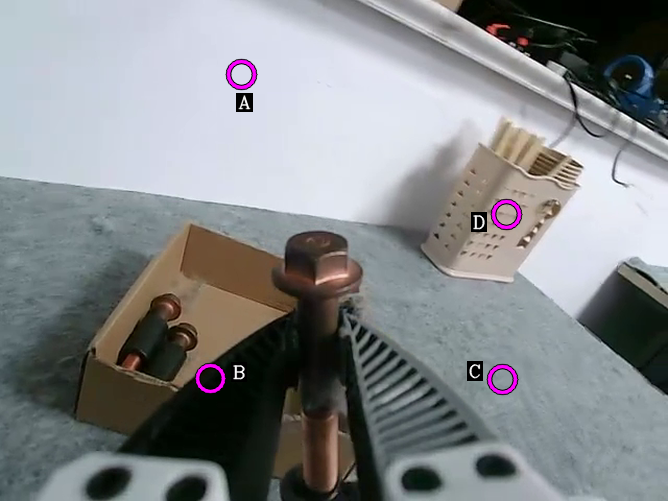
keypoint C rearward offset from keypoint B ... 14.5in
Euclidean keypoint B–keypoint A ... 17.2in
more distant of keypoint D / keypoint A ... keypoint D
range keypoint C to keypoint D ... 9.4in
